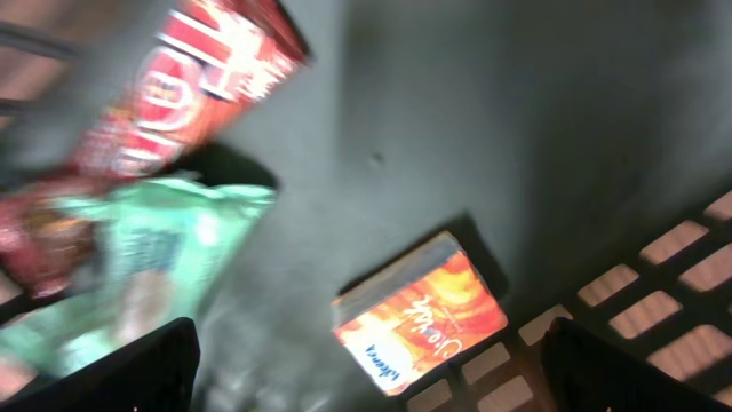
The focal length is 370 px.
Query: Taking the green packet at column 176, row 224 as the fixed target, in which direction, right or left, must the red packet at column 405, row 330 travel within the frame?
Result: left
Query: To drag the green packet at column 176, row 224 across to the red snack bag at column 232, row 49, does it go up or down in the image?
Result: up
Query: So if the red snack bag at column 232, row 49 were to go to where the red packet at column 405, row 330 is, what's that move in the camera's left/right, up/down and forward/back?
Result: right 7.4cm; down 12.6cm; forward 2.8cm
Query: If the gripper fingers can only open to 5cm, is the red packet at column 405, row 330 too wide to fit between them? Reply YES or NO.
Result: YES
